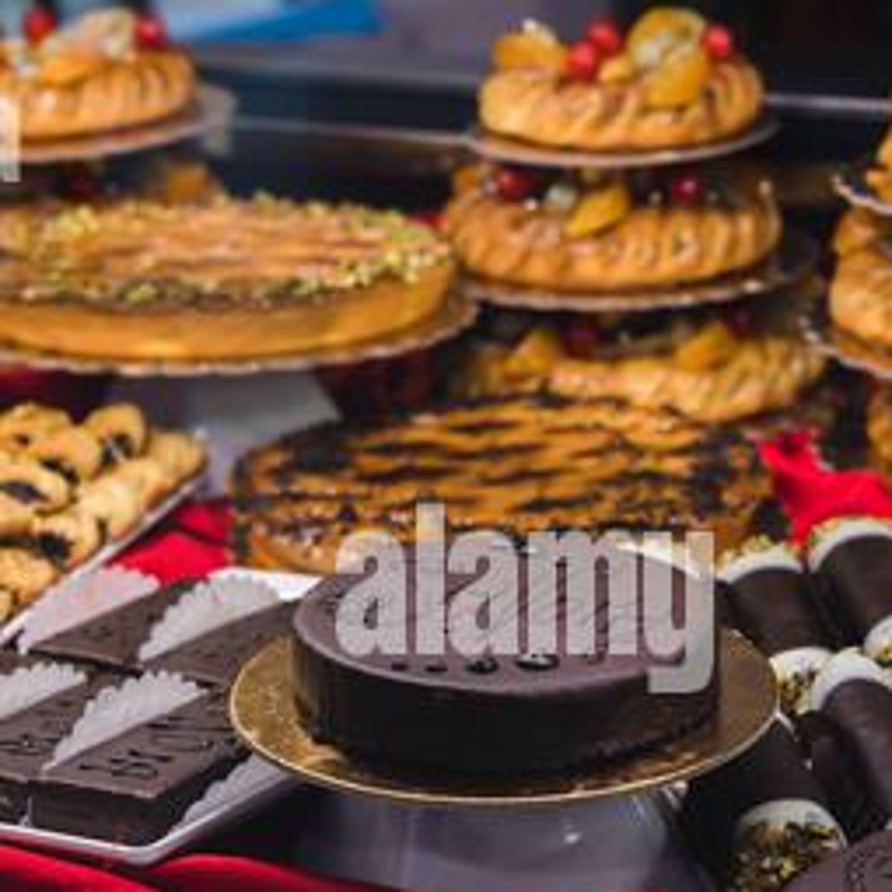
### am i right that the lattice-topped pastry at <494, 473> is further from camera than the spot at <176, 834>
Yes

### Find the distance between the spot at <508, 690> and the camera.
4.4 feet

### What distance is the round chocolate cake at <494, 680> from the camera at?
4.5 feet

